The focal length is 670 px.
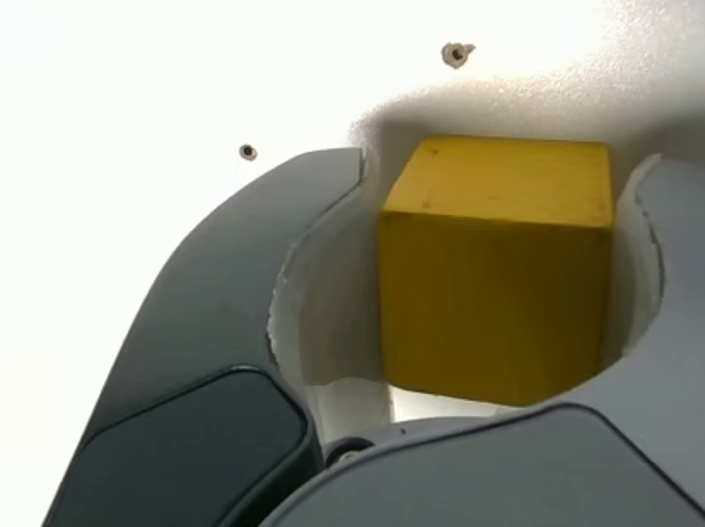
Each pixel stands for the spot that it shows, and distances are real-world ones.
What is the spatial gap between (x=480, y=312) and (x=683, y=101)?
59 mm

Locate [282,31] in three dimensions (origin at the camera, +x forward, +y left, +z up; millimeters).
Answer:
(144, 15, 51)

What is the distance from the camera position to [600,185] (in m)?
0.117

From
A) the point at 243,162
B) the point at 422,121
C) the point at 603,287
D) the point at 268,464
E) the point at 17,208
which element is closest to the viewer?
the point at 268,464

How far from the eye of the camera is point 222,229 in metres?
0.099

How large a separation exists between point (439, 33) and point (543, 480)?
101 millimetres

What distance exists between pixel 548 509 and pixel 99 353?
7.45 inches

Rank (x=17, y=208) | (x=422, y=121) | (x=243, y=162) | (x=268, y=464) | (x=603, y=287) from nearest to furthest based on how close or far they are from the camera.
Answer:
(x=268, y=464)
(x=603, y=287)
(x=422, y=121)
(x=243, y=162)
(x=17, y=208)

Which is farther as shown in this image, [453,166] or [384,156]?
[384,156]

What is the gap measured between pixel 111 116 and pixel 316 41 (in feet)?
0.201

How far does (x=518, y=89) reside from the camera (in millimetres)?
134

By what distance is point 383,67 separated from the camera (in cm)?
14.1

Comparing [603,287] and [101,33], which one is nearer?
[603,287]

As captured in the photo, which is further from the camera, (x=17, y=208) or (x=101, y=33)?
(x=17, y=208)

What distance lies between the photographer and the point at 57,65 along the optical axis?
0.167m

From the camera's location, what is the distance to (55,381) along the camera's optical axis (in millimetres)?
232

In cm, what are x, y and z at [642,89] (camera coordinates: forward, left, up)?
(12.6, -5.7, 3.4)

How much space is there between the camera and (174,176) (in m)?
0.173

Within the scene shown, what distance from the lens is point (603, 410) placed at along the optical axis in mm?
62

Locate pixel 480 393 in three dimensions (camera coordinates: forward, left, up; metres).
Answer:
(0.125, -0.024, -0.024)

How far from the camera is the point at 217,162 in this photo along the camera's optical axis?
16.7 centimetres

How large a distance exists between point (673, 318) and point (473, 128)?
0.080 meters
